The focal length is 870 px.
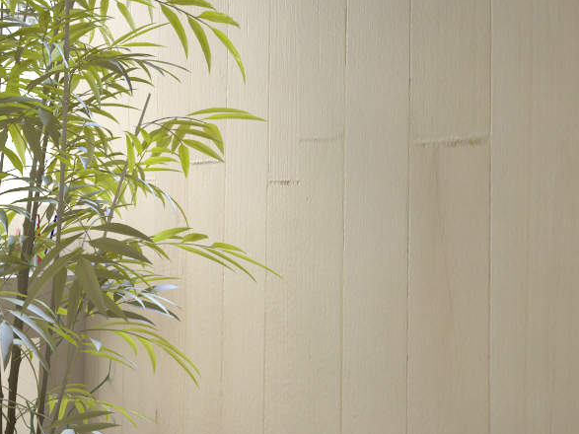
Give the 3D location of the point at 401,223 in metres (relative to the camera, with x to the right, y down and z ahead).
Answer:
(0.19, 0.01, 1.45)

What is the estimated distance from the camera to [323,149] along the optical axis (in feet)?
5.39

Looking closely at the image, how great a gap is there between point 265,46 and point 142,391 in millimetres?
1003

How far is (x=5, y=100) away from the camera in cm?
121

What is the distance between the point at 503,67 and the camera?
126cm

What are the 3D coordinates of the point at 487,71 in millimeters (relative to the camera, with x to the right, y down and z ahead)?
(297, -218, 1284)

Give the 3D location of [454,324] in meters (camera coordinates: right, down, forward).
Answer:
(0.25, 0.17, 1.35)

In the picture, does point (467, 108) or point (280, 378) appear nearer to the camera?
point (467, 108)

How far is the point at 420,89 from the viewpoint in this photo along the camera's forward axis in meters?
1.41

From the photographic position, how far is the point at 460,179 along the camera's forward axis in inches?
52.5

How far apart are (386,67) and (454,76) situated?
0.17 meters

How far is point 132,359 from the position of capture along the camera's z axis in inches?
93.4

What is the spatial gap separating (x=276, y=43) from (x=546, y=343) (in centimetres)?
88

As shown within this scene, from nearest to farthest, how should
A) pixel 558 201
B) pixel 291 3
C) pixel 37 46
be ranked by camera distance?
1. pixel 558 201
2. pixel 37 46
3. pixel 291 3

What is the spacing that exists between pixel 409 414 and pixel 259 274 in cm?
51

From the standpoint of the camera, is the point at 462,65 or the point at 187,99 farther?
the point at 187,99

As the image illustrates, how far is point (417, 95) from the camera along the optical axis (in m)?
1.42

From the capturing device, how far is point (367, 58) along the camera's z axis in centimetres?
153

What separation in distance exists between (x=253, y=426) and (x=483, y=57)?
95 cm

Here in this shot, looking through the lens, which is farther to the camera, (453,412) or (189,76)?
(189,76)

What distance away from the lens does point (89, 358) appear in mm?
2636

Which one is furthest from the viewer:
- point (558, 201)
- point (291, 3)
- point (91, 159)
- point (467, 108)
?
point (291, 3)

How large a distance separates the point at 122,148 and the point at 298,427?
41.9 inches
